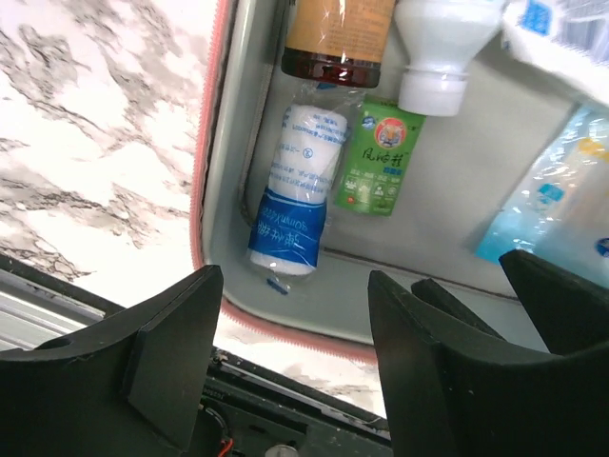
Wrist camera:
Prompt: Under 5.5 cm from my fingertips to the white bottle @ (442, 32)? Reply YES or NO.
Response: NO.

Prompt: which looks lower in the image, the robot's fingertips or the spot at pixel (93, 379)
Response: The spot at pixel (93, 379).

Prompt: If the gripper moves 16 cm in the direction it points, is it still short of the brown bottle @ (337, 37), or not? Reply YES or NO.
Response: NO.

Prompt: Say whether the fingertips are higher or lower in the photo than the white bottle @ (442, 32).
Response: Lower.

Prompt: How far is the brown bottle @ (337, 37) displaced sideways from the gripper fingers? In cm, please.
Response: right: 1.8

